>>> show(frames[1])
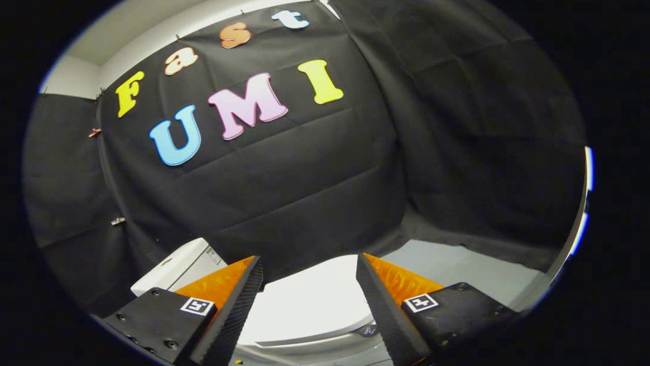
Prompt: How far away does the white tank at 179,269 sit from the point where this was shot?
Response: The white tank at 179,269 sits about 326 mm away.

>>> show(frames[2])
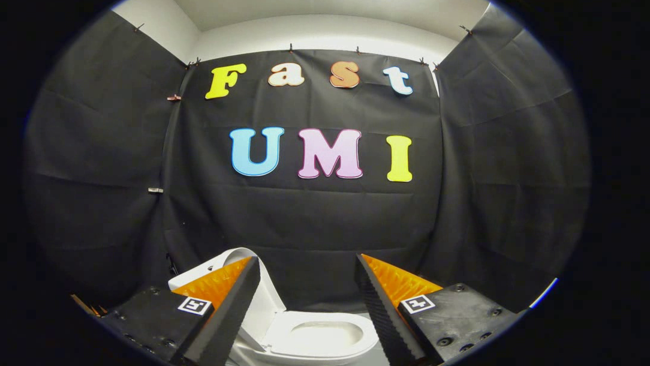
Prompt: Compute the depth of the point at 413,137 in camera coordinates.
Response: I'd estimate 1080 mm.

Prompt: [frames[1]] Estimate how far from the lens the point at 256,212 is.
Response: Approximately 867 mm.

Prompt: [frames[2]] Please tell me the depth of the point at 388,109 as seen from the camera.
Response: That's 1114 mm.

